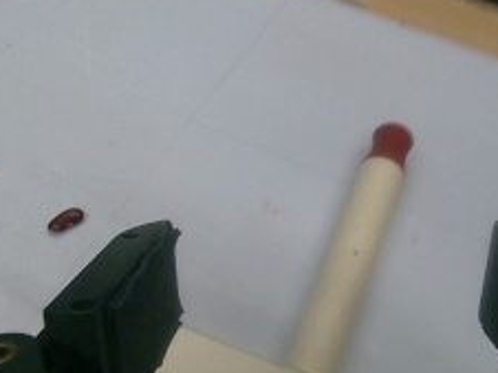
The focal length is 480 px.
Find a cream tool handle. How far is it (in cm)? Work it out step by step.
Position in the image: (333, 305)
Opposite edges: (332, 242), (376, 258)
Size in the image = sqrt((376 - 332)^2 + (258 - 242)^2) = 47 px
Physical size: about 2.1 cm
Depth = focal length * physical size / size in the image = 480 * 2.1 / 47 = 21.4 cm
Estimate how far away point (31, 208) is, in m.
0.222
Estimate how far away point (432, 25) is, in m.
0.351
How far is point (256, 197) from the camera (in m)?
0.241
